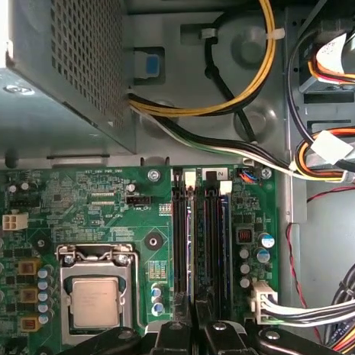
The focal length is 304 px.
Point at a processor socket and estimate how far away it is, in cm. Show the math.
Position in the image: (94, 301)
Opposite edges: (93, 278), (95, 328)
Apparent size = √((95 − 93)² + (328 − 278)²) = 50 px
True size ≈ 3.3 cm
Distance from the camera = focal length × true size / apparent size = 304 × 3.3 / 50 = 20.1 cm
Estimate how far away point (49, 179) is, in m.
0.201
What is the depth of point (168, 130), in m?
0.190
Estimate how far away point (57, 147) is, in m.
0.170
